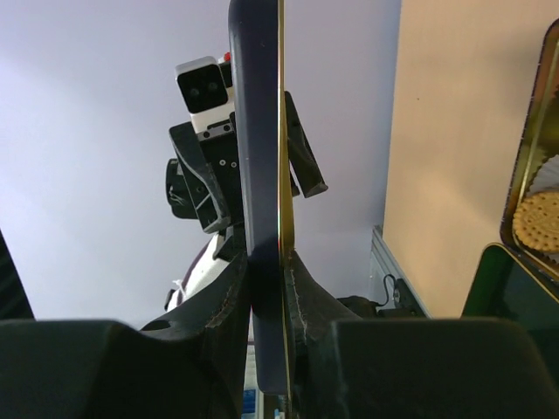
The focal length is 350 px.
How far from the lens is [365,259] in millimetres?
912

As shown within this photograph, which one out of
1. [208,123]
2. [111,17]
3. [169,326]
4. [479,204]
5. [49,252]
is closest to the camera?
[169,326]

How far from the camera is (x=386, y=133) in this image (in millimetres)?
754

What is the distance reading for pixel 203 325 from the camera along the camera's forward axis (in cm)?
7.2

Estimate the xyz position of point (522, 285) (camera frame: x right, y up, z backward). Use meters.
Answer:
(0.237, -0.073, -0.336)

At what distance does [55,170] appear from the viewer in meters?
0.76

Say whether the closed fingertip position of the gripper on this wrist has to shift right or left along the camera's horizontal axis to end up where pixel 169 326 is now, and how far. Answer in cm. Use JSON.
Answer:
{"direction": "left", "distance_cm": 1.8}

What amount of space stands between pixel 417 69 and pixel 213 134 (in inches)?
15.94

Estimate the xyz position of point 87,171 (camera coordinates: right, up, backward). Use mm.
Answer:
(-431, 90, -763)

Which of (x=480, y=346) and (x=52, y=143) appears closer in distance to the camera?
(x=480, y=346)

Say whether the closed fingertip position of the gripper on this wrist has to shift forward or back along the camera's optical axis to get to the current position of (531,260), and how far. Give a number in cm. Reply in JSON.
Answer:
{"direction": "forward", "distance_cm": 16.3}

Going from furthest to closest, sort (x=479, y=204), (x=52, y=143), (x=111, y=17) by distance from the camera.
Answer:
(x=52, y=143) → (x=111, y=17) → (x=479, y=204)

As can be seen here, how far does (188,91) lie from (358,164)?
0.54 metres

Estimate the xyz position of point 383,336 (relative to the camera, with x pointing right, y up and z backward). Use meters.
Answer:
(0.010, -0.012, -0.033)

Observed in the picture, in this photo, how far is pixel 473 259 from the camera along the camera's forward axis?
1.383 feet

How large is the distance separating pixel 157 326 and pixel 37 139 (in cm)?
84.3

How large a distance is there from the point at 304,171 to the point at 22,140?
0.75 m

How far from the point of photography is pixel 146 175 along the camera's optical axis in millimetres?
772

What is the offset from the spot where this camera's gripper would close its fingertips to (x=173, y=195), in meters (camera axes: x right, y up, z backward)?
(-0.121, 0.038, -0.254)

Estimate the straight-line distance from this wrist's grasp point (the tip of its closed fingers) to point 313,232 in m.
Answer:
0.73

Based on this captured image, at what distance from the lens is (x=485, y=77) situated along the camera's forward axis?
382mm

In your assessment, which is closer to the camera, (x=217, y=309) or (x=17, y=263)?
(x=217, y=309)

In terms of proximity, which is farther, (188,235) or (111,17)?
(188,235)

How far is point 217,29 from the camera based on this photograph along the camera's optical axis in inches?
25.50

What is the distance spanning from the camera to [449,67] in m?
0.46

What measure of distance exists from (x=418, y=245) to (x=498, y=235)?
214 mm

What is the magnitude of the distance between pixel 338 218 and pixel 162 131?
17.82 inches
